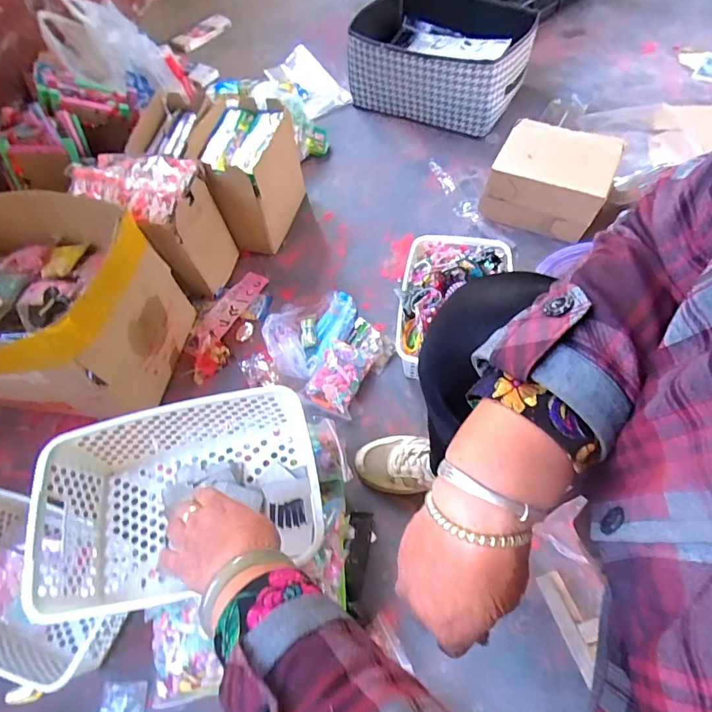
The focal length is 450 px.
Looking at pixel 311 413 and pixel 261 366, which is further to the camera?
pixel 261 366

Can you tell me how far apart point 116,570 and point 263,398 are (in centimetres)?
26.4

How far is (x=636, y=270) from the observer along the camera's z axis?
26.8 cm

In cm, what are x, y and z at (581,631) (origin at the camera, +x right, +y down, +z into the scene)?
(30.5, 37.3, 59.7)

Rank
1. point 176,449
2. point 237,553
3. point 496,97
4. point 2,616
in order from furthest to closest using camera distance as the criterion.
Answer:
point 496,97
point 2,616
point 176,449
point 237,553

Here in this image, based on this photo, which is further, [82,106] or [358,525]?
[82,106]

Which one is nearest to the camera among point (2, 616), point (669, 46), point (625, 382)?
point (625, 382)

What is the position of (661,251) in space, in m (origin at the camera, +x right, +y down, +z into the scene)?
(0.178, -0.060, 0.261)

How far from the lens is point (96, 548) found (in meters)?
0.528

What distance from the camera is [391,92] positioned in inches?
48.59

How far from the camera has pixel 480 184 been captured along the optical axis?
1127 millimetres

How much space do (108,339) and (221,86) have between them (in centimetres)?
115.8

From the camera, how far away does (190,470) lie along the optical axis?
1.844 ft

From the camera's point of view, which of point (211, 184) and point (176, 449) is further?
point (211, 184)

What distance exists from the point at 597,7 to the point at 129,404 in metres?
1.813

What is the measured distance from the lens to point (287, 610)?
0.287 m

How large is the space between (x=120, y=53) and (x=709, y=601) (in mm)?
1687

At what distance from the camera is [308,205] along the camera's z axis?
1.125m

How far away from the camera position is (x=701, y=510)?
0.651ft

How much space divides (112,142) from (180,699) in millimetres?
1214

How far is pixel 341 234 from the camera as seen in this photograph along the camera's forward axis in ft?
3.539

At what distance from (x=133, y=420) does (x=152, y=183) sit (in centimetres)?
53.0

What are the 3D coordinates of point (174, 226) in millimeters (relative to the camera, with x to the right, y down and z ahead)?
(-338, -241, 848)
